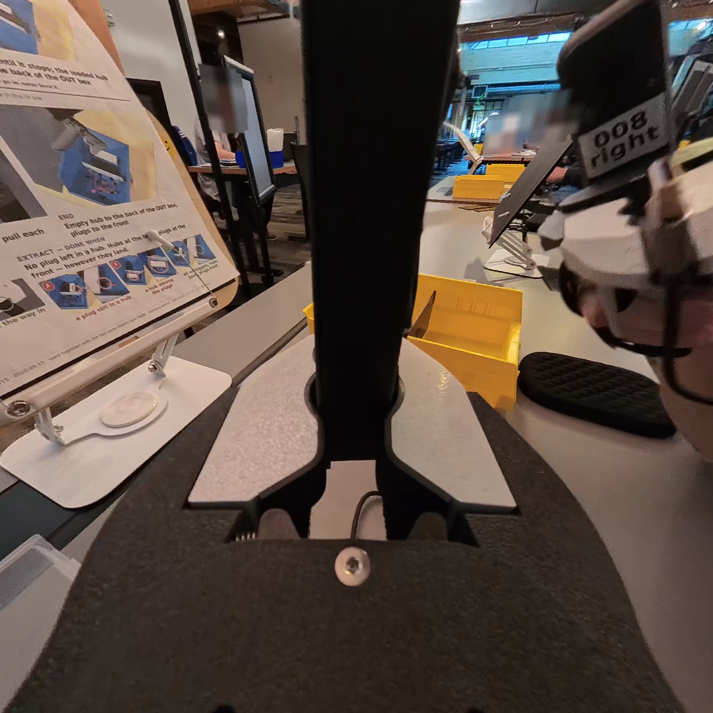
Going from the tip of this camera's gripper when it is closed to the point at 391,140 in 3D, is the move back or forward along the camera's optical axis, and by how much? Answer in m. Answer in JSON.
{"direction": "back", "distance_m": 0.096}

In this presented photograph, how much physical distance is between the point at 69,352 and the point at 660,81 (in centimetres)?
44.1

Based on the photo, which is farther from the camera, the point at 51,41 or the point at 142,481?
the point at 51,41

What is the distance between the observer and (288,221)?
4253 millimetres

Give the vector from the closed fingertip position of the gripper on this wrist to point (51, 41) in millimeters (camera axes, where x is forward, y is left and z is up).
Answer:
(124, 273, 274)

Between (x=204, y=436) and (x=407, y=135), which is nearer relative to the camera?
(x=407, y=135)

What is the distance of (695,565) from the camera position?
0.26 meters

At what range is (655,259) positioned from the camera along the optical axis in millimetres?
98

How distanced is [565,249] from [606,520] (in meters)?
0.29

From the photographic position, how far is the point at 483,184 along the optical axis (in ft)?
5.75

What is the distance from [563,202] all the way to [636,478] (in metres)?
0.32

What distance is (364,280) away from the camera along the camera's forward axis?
62 millimetres

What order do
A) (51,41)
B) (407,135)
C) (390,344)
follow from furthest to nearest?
(51,41)
(390,344)
(407,135)

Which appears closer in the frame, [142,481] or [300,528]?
[142,481]

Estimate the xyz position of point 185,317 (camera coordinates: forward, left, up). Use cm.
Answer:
(32.7, 18.6, 4.2)

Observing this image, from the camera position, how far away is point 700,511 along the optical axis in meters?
0.30

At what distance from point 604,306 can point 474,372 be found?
22.1 centimetres

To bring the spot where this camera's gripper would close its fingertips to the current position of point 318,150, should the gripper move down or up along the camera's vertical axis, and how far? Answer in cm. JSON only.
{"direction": "up", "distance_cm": 2.5}

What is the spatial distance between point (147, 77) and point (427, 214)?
4.81 m

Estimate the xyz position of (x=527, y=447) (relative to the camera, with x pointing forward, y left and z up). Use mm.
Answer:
(76, -43, -23)

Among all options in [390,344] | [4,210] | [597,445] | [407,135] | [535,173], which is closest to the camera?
[407,135]

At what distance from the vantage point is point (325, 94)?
4.5cm

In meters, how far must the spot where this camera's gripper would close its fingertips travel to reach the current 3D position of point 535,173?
0.87

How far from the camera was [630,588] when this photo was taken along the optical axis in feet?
0.82

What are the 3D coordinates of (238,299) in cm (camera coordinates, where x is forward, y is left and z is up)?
(213.2, 84.0, 40.9)

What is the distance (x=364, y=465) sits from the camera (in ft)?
1.12

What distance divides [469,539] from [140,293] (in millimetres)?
360
